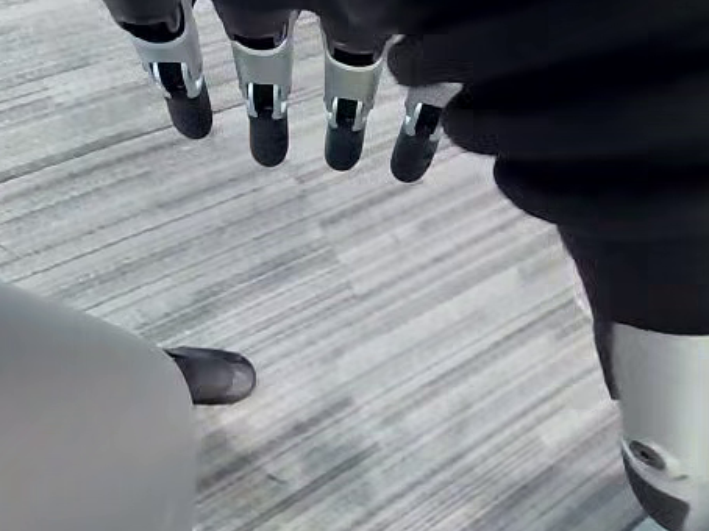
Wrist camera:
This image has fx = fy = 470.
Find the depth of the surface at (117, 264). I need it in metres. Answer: 0.562 m
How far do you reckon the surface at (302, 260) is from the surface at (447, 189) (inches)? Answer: 9.5 in
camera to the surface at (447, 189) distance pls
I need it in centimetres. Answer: 68.8 cm
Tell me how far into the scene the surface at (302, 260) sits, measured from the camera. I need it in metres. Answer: 0.614 m
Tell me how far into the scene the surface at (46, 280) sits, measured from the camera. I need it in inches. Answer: 21.3 in
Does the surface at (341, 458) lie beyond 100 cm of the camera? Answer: no
